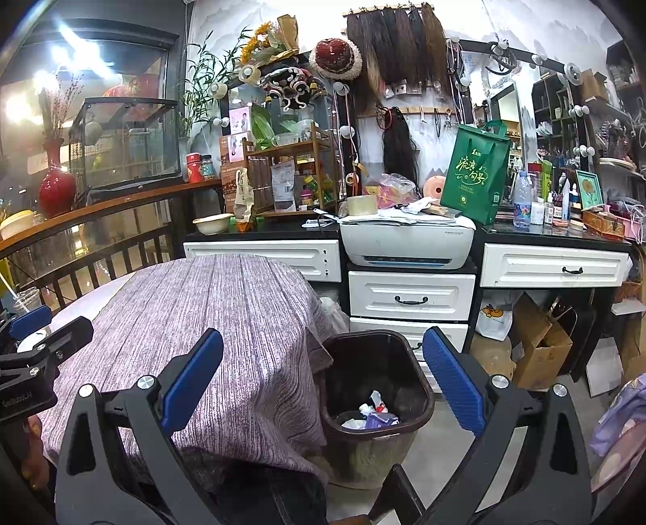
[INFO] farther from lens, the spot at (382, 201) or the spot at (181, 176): the spot at (181, 176)
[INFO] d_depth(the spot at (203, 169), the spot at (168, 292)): 672 millimeters
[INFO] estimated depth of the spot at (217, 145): 1300 millimeters
